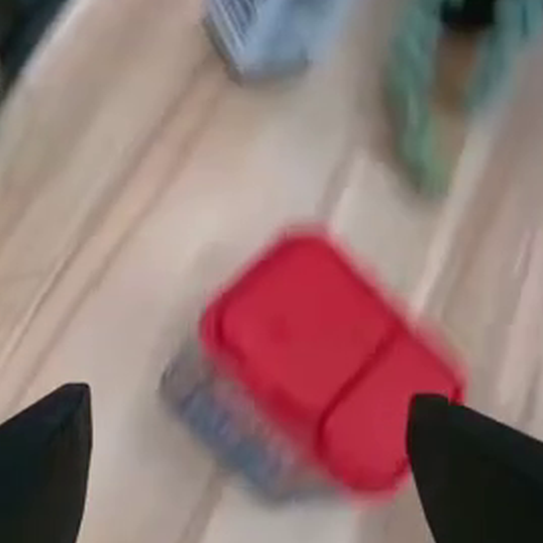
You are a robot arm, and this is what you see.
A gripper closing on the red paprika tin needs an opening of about 6.2 cm.
